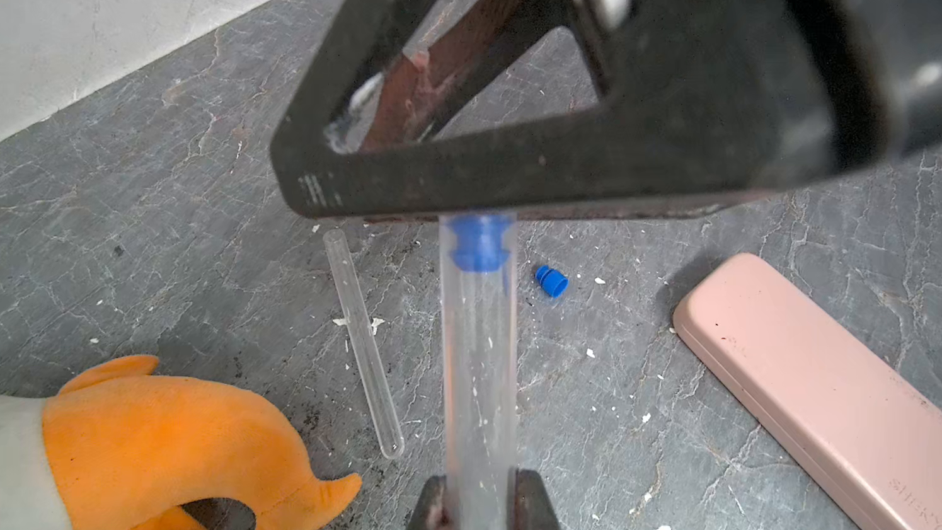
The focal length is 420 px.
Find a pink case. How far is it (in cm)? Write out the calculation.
Pixel: (834, 401)
Endpoints: (794, 458), (883, 360)
Apparent span = √((883 - 794)² + (458 - 360)²) = 132 px
Actual span ≈ 7.3 cm
Depth = focal length × actual span / apparent span = 420 × 7.3 / 132 = 23.2 cm
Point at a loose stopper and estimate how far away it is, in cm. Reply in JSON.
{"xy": [552, 281], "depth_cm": 28.6}
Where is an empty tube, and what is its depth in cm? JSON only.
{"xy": [363, 341], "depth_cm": 27.2}
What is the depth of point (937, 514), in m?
0.208
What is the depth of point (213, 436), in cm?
21.1
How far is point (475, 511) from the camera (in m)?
0.084
